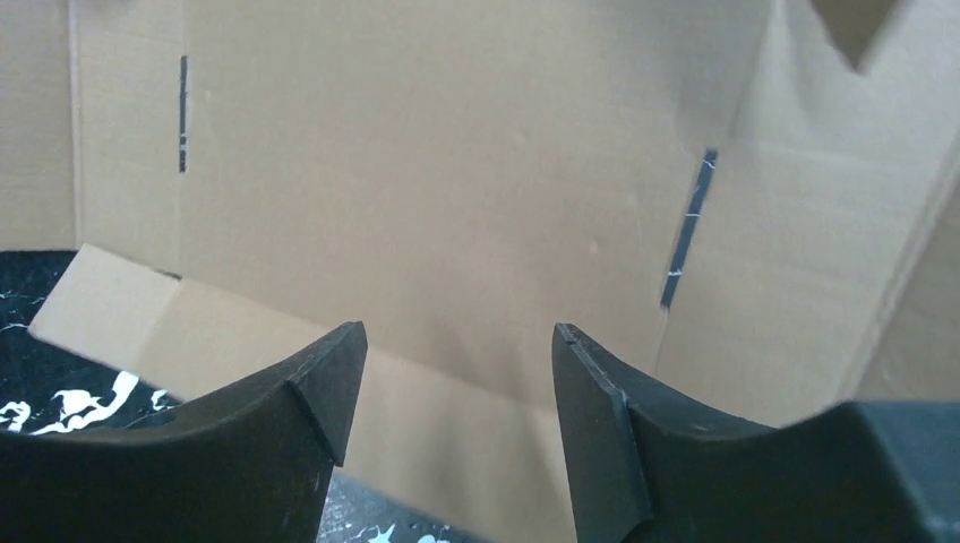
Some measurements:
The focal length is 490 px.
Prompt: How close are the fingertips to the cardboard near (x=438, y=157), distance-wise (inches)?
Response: 4.0

